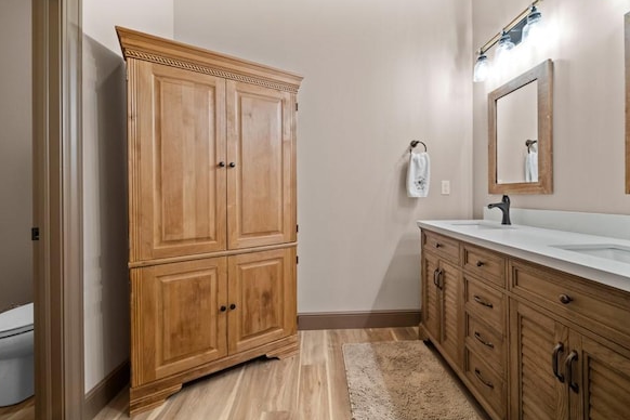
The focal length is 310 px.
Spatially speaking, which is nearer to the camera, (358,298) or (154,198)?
(154,198)

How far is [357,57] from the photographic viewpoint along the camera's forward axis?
93.0 inches

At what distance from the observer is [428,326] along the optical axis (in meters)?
2.11

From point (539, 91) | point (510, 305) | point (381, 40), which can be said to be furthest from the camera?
point (381, 40)

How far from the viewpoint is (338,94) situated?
236 centimetres

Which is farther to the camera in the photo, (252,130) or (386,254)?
(386,254)

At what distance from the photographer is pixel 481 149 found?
2342 mm

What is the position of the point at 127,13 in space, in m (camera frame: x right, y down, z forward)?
(-1.10, -1.15, 1.78)

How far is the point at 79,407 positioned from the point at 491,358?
1863 millimetres

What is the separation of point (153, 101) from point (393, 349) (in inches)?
82.0

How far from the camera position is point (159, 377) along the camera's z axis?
1.60 m

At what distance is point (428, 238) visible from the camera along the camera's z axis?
2.07 meters

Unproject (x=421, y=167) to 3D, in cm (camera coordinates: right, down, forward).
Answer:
(82, -33, 232)

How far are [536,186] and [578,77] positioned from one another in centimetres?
59

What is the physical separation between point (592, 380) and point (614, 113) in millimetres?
1149

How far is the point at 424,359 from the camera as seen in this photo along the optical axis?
76.7 inches

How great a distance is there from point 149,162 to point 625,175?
2148 millimetres

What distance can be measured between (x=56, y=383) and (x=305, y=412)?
3.64 ft

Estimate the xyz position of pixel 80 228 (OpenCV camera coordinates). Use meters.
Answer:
(-1.08, 0.09, 1.43)

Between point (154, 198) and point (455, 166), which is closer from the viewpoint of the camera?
point (154, 198)

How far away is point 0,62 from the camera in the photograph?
1922 millimetres

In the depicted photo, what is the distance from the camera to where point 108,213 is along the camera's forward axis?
1.66 metres

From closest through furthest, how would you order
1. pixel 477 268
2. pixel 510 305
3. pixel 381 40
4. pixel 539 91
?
1. pixel 510 305
2. pixel 477 268
3. pixel 539 91
4. pixel 381 40
